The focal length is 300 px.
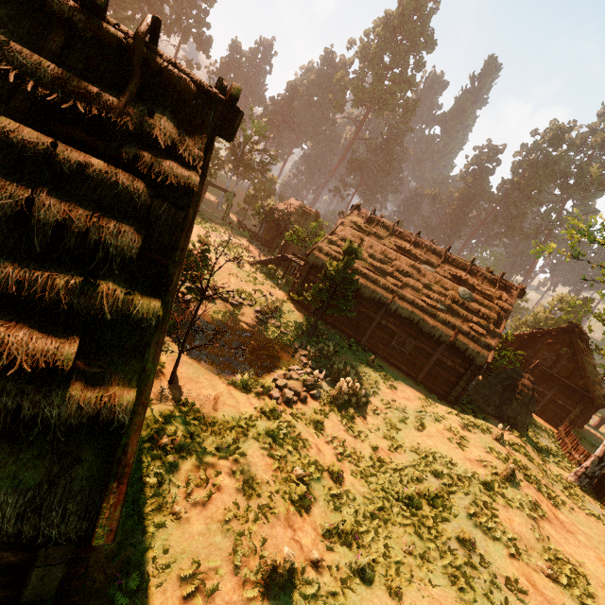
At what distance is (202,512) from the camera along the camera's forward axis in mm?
6520

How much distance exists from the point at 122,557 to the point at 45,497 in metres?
3.92

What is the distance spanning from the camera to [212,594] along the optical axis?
533 cm

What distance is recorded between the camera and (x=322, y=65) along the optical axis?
230 ft

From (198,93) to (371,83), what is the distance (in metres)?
69.4

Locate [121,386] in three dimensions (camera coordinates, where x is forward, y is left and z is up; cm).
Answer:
(328, 196, -91)

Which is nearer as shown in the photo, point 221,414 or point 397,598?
point 397,598

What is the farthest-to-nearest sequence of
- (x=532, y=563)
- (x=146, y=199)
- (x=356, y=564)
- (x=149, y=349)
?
(x=532, y=563)
(x=356, y=564)
(x=146, y=199)
(x=149, y=349)

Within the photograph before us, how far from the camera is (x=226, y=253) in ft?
77.7

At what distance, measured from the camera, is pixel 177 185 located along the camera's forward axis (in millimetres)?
4488

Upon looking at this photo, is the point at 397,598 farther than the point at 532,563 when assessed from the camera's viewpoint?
No

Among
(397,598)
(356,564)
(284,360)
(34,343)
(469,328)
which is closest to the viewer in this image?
(34,343)

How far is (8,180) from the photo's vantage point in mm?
3172

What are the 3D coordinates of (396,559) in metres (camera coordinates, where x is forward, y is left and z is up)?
(7.28, -2.26, -6.18)

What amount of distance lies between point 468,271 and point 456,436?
11.2m

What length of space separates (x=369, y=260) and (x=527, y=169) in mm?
63920

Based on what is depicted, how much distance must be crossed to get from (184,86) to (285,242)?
933 inches

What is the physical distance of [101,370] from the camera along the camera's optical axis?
3.25 meters

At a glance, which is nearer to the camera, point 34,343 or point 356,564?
point 34,343

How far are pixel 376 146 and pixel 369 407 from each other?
66.5 m

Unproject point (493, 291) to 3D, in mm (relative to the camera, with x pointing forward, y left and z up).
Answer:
(19000, -12023, 683)

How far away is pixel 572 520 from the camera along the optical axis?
10.5 metres

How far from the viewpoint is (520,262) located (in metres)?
72.9
